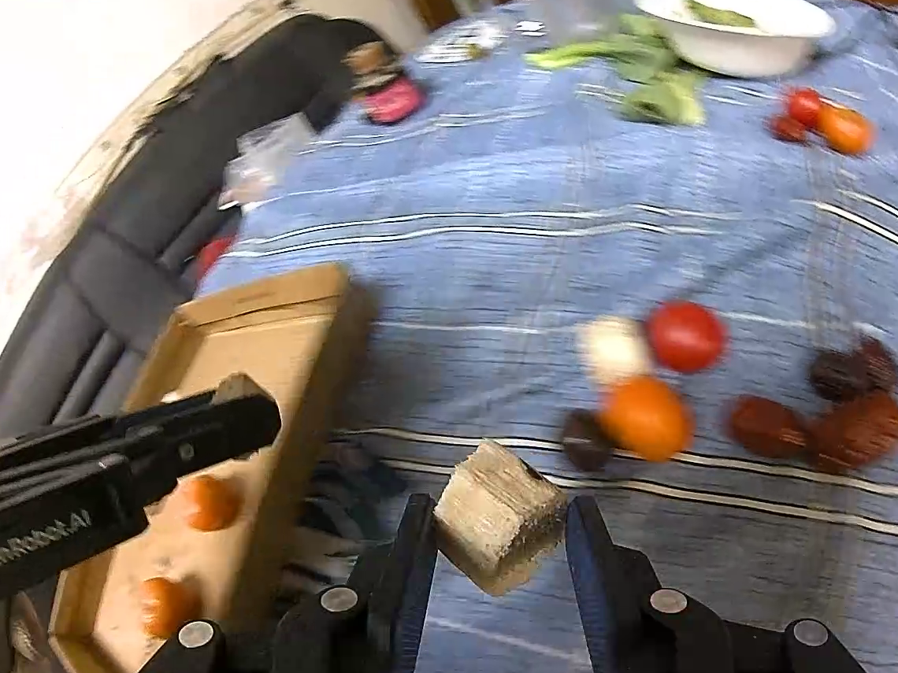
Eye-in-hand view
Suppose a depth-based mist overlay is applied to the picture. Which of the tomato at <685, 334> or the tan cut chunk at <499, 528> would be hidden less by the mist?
the tan cut chunk
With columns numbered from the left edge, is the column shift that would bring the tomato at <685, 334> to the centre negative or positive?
negative
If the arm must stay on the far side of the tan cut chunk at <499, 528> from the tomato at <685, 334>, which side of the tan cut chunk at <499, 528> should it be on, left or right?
left
